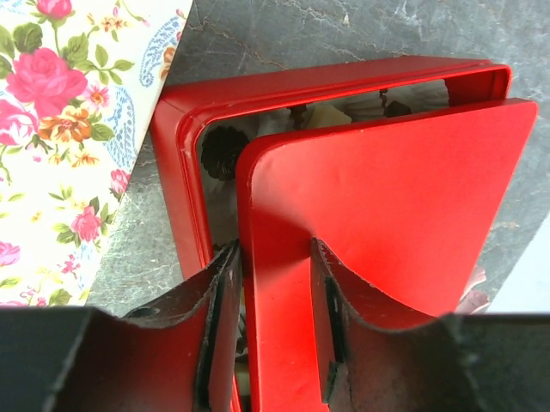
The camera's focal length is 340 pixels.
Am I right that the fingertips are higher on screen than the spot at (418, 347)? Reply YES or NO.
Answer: YES
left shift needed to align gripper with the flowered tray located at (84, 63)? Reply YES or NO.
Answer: YES
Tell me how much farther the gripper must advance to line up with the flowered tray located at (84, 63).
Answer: 0.052m
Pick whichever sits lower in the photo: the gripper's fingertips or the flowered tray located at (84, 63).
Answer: the gripper's fingertips
